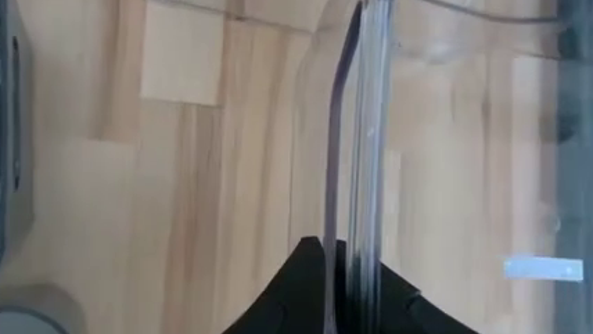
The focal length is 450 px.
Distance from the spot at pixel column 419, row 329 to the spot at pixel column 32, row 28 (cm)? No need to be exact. 24 cm
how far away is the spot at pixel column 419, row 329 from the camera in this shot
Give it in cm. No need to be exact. 6 cm
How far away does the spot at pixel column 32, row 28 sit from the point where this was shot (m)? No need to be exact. 0.22 m
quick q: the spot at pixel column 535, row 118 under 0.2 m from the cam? No
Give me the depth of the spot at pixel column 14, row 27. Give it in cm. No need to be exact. 22 cm
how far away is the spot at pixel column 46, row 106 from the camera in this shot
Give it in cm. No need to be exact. 22 cm
